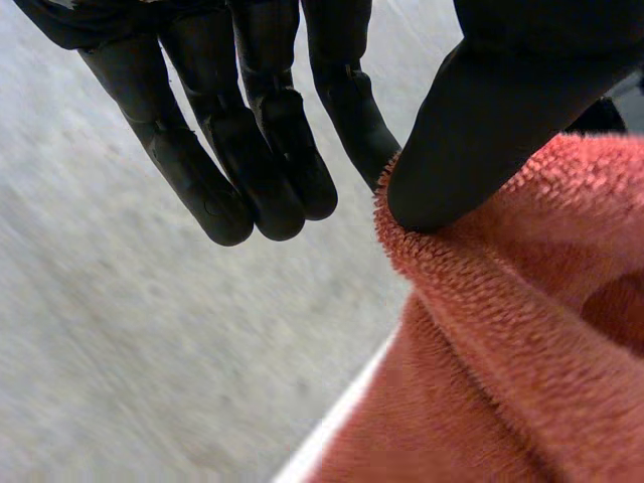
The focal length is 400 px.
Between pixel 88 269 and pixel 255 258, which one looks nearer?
pixel 88 269

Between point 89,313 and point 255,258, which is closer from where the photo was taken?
point 89,313

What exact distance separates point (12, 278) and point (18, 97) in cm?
26.2

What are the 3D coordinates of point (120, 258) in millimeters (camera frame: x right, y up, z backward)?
(-301, -20, -583)

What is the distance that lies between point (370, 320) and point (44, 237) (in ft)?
1.922

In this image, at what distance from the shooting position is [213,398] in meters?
0.607

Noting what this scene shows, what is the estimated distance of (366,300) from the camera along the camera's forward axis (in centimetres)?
83.4

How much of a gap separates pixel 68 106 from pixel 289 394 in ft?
1.898

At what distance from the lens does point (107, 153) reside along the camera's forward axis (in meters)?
0.609

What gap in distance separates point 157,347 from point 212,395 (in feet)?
0.372

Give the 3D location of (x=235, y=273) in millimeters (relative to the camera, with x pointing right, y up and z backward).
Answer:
(-150, -49, -682)

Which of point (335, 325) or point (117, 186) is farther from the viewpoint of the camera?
point (335, 325)

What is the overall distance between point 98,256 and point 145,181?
14.0 cm

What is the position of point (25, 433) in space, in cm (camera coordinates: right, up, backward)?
(-36.0, -22.8, -47.5)

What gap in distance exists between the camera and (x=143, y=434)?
0.543m

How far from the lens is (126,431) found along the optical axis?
0.533 metres

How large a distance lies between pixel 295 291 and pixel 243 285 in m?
0.105

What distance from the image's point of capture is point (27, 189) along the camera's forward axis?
1.766 feet

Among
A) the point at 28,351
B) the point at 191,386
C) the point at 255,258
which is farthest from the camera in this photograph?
the point at 255,258

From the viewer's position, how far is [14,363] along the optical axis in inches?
19.09

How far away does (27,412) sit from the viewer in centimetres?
48.0

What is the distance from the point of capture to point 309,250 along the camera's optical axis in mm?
782

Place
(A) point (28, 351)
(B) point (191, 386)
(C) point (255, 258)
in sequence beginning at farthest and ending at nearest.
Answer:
(C) point (255, 258) → (B) point (191, 386) → (A) point (28, 351)
